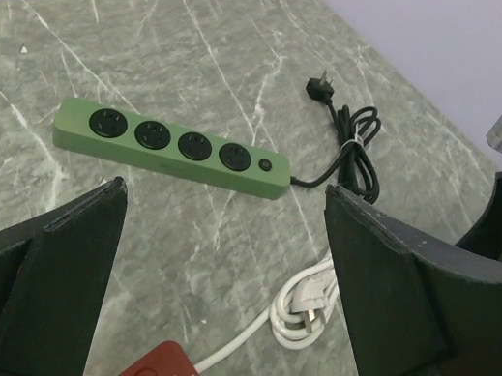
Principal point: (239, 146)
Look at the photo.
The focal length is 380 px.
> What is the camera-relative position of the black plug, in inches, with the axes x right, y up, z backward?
(4.7, 3.4, -22.1)
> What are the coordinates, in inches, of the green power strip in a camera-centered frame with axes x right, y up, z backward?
(-5.6, 0.7, -14.4)
